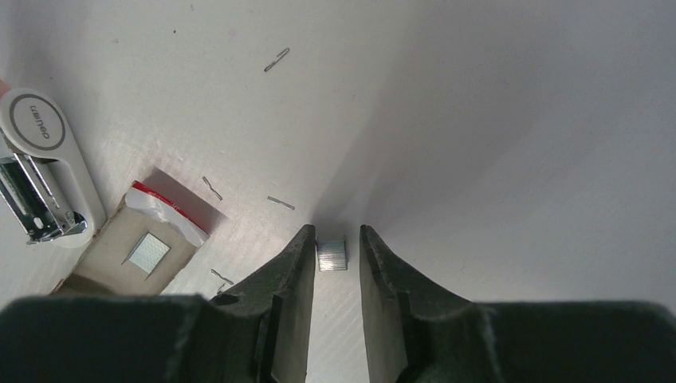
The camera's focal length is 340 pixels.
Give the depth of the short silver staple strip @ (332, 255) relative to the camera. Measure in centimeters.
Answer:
15.6 centimeters
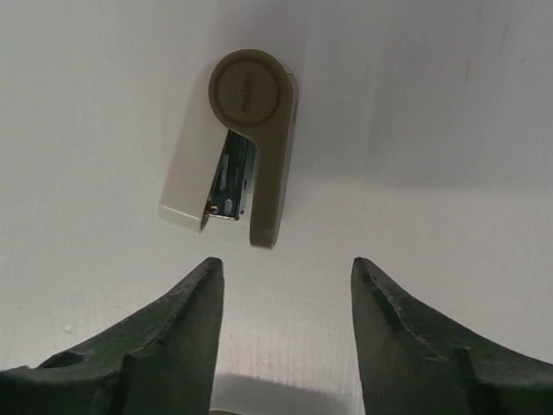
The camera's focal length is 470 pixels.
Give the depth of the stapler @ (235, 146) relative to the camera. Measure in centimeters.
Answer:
15.4 centimeters
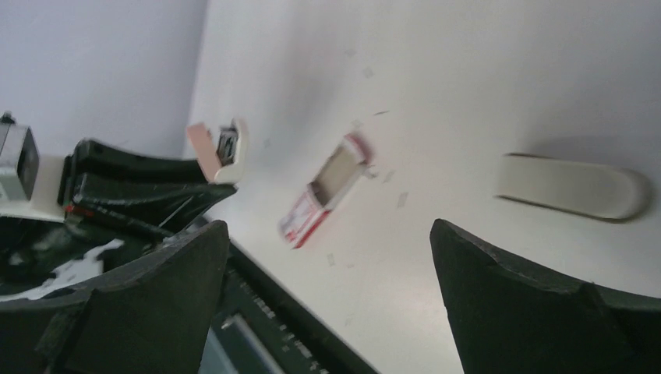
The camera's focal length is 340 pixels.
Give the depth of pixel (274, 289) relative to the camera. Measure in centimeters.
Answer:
41.5 centimeters
